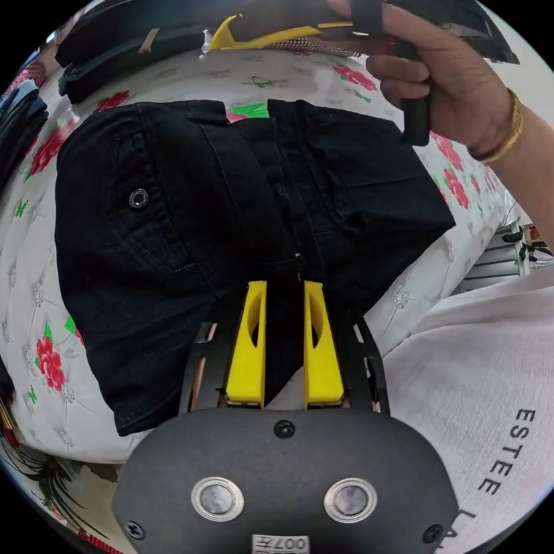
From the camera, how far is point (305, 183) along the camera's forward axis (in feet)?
0.66

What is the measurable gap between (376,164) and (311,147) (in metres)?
0.10

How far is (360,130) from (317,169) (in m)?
0.12

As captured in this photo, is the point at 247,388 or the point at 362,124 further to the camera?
the point at 362,124

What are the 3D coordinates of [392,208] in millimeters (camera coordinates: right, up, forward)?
(150, 91, 209)

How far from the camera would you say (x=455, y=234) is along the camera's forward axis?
11.23 inches

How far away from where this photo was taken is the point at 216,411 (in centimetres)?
4.8

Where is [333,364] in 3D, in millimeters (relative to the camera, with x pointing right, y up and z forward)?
(23, -36, 70)

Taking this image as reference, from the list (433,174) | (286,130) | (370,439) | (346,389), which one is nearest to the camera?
(370,439)

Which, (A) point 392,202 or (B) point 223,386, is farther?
(A) point 392,202

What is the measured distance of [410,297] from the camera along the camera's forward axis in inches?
9.17

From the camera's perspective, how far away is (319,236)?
19.5 cm

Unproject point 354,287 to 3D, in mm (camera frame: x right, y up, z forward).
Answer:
(86, -12, 200)

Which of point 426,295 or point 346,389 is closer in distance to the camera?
point 346,389

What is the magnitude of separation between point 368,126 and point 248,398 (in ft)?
1.21

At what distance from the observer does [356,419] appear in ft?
0.15

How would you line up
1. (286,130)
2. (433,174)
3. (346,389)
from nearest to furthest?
(346,389) → (286,130) → (433,174)

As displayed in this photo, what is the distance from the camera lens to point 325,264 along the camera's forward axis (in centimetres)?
19.1

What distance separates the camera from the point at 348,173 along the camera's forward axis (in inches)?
8.17

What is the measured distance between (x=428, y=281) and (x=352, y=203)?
187 millimetres

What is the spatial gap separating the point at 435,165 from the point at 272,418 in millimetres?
572

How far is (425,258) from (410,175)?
0.453ft

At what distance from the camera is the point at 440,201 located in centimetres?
23.3
